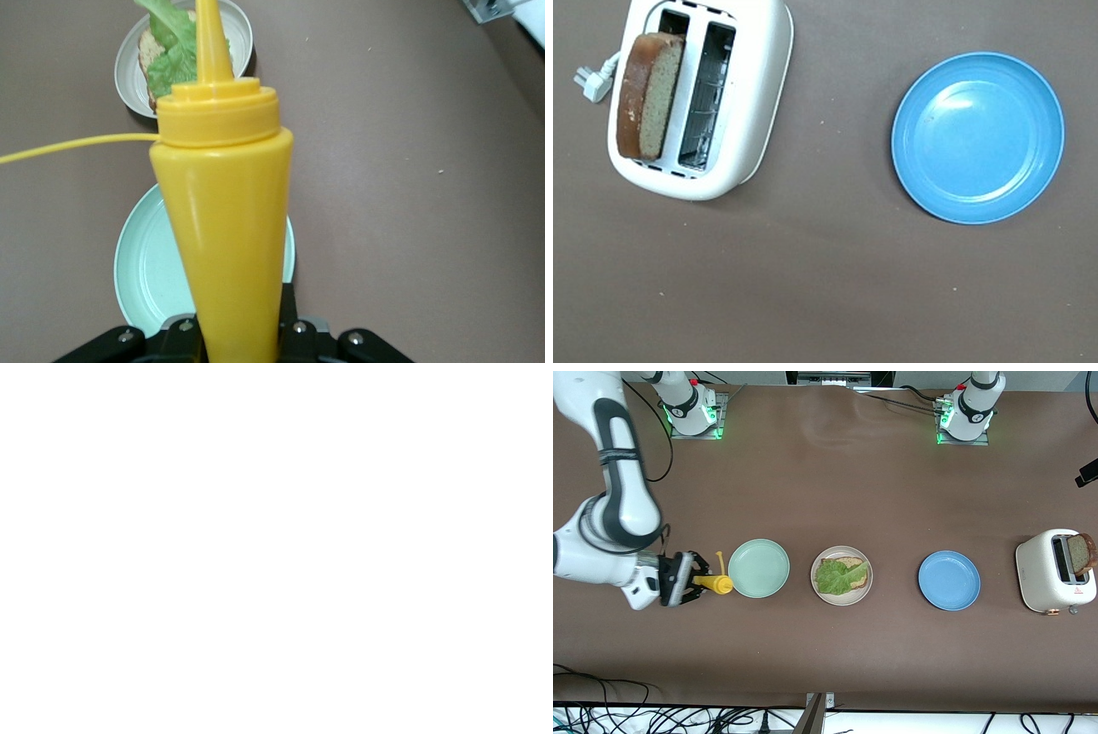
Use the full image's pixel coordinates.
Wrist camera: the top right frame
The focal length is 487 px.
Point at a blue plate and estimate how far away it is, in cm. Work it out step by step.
Position in the image: (978, 139)
Edges: (892, 138), (1064, 138)
Span in the image = 1064 - 892 = 172 px
Physical span ≈ 19.8 cm
Depth = focal length * physical span / span in the image = 487 * 19.8 / 172 = 56.1 cm
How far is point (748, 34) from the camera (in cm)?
41.5
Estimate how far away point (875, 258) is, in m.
0.615
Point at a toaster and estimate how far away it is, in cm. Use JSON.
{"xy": [750, 43], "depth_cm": 41.7}
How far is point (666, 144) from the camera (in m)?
0.437
